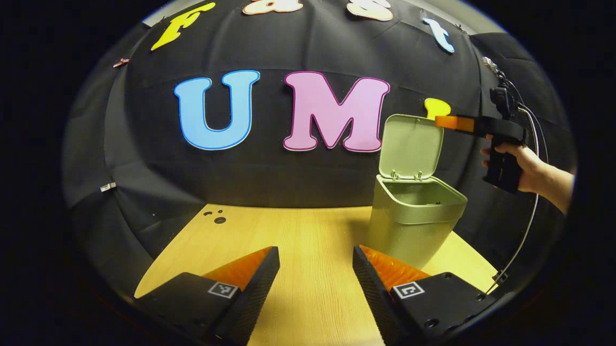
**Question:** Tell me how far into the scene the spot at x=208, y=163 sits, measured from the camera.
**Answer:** 594mm

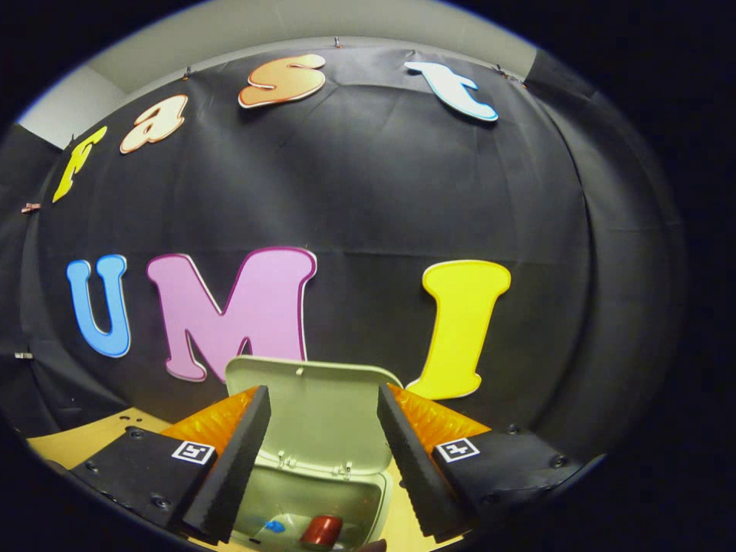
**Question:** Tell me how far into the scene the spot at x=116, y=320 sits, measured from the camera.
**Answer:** 331mm

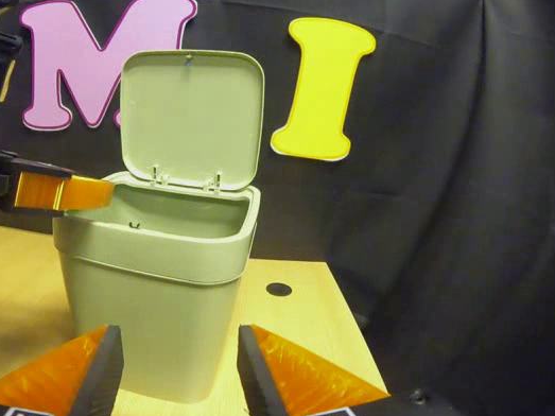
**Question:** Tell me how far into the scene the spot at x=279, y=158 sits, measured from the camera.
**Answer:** 647mm

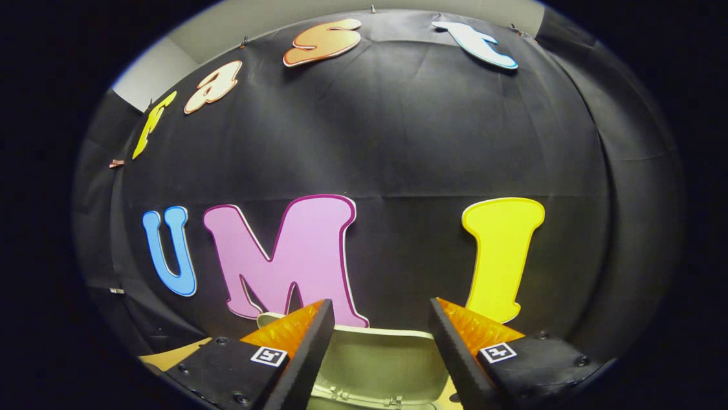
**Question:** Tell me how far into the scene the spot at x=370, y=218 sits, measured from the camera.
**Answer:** 310mm

